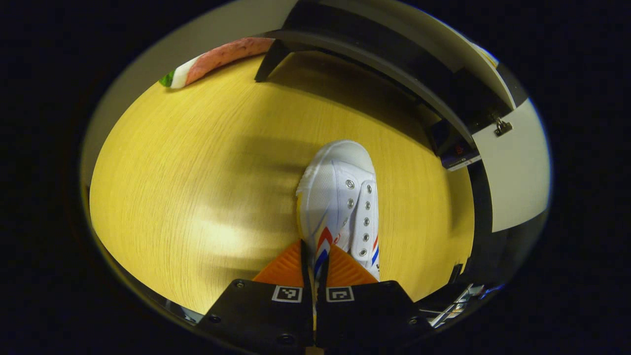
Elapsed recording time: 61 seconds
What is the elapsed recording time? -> The elapsed recording time is 61 seconds.
Distance between the white shoe at (x=340, y=197) and the wood floor at (x=196, y=187) please -> Approximately 6.1 in
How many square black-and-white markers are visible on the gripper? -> There are two square black-and-white markers on the gripper.
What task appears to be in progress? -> The gripper appears to be grasping a shoe, either to pick it up or to put it down.
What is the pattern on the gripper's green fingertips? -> The gripper's fingertips are orange rather than green, and they appear ridged.
